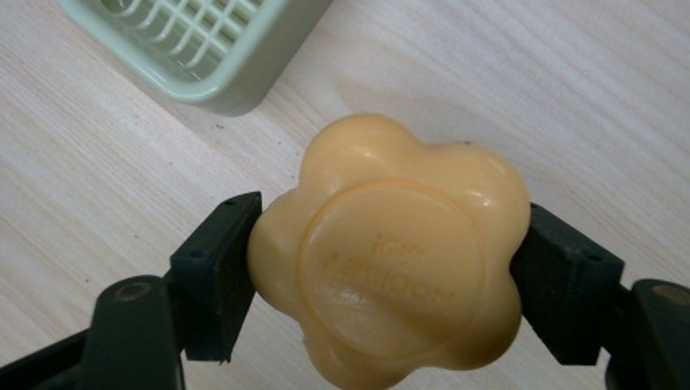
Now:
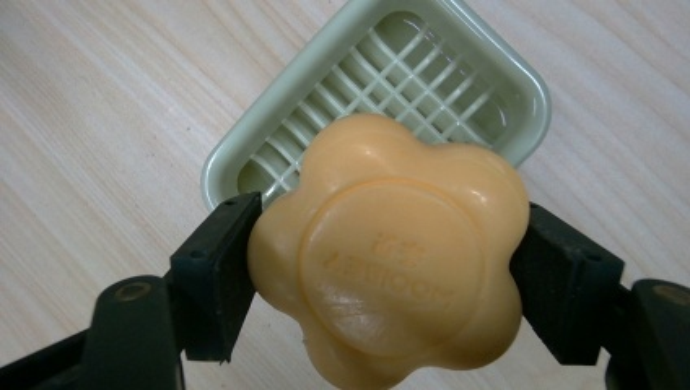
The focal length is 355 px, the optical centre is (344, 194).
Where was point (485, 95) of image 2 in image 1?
out of view
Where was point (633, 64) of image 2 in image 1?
out of view
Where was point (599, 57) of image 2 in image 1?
out of view
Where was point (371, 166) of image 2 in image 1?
moved
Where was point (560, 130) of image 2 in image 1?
out of view
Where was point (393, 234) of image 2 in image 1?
moved
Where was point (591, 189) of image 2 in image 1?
out of view
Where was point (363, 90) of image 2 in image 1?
out of view
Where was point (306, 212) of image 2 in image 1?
moved
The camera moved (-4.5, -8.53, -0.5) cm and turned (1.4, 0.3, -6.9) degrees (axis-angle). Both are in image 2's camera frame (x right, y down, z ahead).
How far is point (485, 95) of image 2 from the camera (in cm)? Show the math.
In image 1: out of view, so can't triangulate
Depth by eye ≈ 13.7 cm
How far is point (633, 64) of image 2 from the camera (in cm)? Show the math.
In image 1: out of view, so can't triangulate
Depth by eye ≈ 14.3 cm
